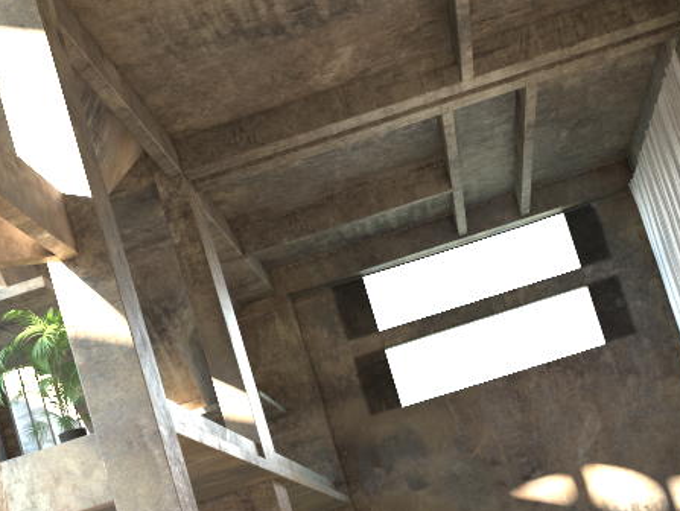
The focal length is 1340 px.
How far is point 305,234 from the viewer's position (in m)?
26.4

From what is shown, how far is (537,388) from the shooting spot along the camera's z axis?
29176 mm

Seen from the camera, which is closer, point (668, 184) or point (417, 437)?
point (668, 184)

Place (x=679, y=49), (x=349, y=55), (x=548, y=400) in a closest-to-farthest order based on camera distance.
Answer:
1. (x=349, y=55)
2. (x=679, y=49)
3. (x=548, y=400)

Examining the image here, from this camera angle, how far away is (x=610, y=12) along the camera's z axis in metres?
20.9

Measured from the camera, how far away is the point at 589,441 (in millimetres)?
28775

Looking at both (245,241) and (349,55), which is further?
(245,241)

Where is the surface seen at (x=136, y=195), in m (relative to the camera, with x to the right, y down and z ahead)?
(-3.20, -0.91, 21.53)

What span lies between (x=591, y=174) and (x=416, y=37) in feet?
34.6

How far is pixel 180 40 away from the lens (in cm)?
1819

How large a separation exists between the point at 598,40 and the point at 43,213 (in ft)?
36.6

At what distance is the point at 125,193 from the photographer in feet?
70.0

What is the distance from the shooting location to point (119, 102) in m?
18.1

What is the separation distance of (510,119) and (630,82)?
7.54ft

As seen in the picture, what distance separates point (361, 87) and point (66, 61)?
294 inches

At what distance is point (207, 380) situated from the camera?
2839cm

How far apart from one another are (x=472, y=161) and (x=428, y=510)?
767 centimetres

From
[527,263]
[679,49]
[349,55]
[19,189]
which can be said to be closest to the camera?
[19,189]

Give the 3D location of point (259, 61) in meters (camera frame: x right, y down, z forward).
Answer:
(-1.13, -2.69, 19.52)

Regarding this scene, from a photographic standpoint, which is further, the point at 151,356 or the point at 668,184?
the point at 668,184

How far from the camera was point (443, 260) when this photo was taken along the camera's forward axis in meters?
59.4

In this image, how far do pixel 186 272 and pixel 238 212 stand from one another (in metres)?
4.86

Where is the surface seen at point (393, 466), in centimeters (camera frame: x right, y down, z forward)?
(117, 463, 2917)
